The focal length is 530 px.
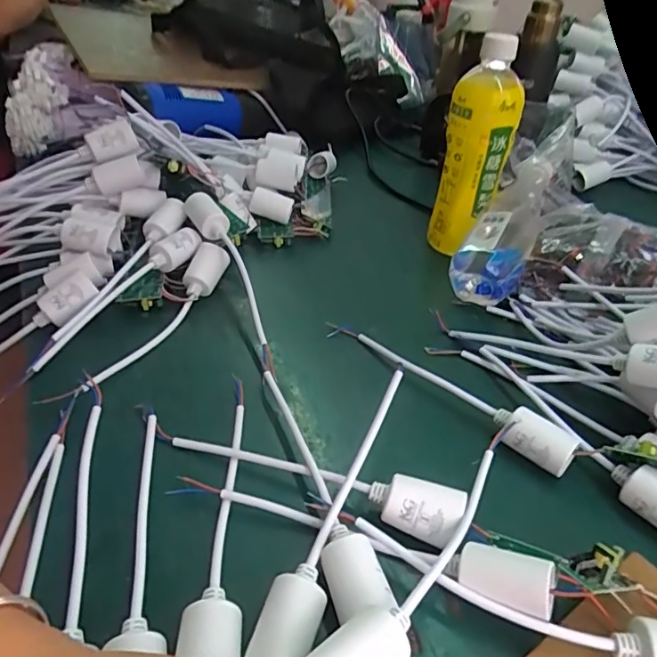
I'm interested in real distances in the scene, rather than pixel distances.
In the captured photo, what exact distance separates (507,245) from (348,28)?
0.716 metres

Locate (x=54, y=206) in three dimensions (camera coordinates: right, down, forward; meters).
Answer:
(-0.263, -0.117, 0.513)

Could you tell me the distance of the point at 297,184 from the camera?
59.1 cm

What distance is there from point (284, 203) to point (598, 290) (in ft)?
1.030

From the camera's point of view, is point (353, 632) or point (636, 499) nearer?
point (353, 632)

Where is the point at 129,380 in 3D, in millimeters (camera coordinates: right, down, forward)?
(-148, 39, 398)

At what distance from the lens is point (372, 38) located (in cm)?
87.5

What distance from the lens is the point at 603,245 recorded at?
1.577 ft

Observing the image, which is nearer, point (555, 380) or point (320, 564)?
point (320, 564)

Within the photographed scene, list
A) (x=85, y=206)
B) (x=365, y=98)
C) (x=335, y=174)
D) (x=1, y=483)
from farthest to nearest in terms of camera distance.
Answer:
1. (x=365, y=98)
2. (x=335, y=174)
3. (x=85, y=206)
4. (x=1, y=483)

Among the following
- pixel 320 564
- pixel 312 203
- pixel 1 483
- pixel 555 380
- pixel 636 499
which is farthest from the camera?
pixel 312 203

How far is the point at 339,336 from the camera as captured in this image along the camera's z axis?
0.449 meters

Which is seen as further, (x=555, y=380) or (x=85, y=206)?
(x=85, y=206)

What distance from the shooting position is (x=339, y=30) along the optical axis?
0.990 meters

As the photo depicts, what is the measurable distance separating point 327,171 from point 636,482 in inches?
18.82

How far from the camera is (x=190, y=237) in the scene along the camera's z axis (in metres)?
0.492

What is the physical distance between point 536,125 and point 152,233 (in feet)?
1.454

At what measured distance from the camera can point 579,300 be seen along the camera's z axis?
1.556 feet

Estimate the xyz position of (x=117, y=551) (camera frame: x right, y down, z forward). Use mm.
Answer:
(-113, 119, 286)

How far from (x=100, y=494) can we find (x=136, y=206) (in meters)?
0.307

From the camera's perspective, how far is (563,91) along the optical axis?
0.709 meters

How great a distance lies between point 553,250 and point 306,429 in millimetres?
299

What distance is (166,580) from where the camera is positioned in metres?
0.272
